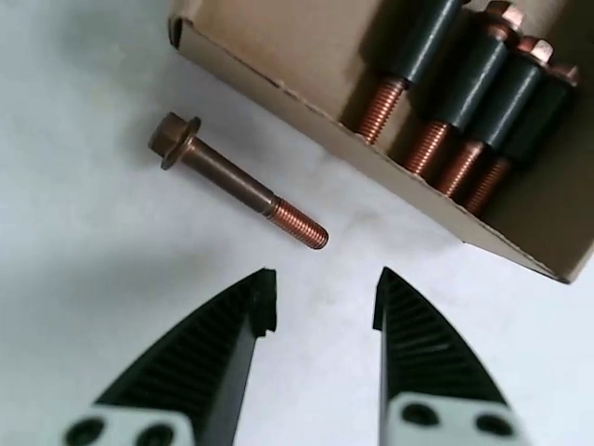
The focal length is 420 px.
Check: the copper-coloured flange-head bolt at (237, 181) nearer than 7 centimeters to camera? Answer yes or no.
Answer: No.
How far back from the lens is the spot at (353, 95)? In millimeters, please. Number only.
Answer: 165
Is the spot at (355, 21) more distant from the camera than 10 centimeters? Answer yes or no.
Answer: Yes.
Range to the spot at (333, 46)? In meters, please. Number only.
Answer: 0.160
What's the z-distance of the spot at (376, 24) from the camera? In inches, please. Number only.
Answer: 6.4
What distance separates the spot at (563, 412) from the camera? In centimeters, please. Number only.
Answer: 24.2
